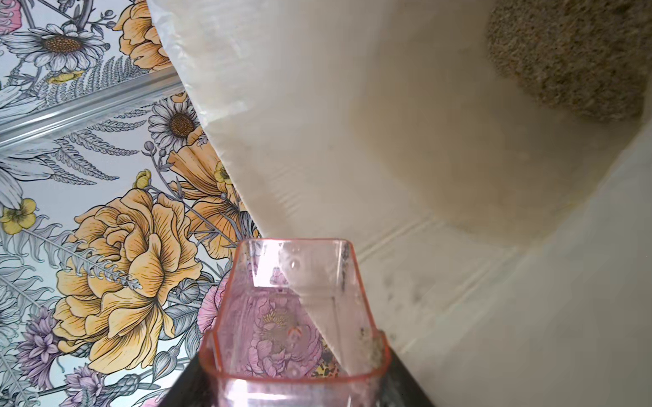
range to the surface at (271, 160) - 0.217 m
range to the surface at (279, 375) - 0.081 m
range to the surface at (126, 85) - 0.542 m
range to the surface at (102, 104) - 0.535 m
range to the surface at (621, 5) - 0.185 m
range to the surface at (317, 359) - 0.083 m
